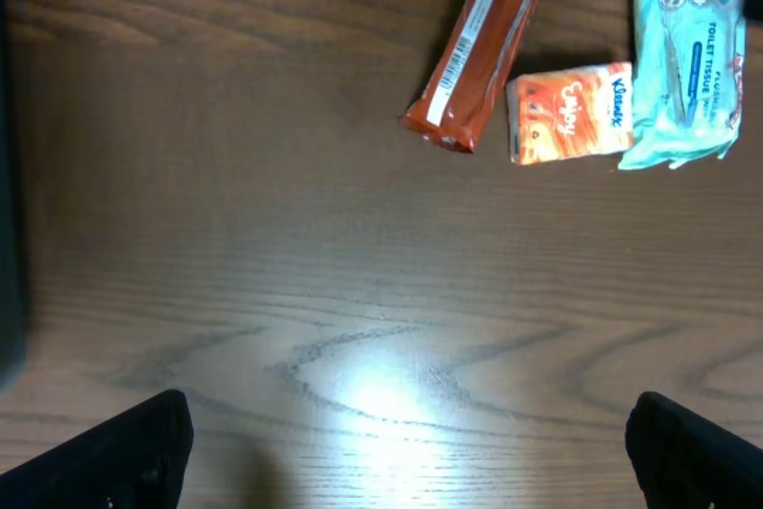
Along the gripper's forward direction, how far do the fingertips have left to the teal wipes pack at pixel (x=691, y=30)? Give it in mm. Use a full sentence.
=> Along where the gripper points, the separation between its tips and the teal wipes pack at pixel (x=691, y=30) is 224 mm.
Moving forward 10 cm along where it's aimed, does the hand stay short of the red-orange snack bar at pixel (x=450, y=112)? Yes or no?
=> yes
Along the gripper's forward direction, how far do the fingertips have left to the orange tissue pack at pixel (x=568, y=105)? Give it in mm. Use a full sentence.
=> The approach depth from the fingertips to the orange tissue pack at pixel (x=568, y=105) is about 219 mm.
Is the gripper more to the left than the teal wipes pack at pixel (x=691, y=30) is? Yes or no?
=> yes
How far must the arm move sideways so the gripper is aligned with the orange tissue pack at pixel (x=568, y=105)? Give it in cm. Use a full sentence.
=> Seen from the wrist camera, the orange tissue pack at pixel (x=568, y=105) is offset from the fingertips by 9.7 cm right.
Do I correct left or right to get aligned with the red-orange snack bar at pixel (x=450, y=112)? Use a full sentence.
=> To bring the tool in line with the red-orange snack bar at pixel (x=450, y=112), nudge it right.
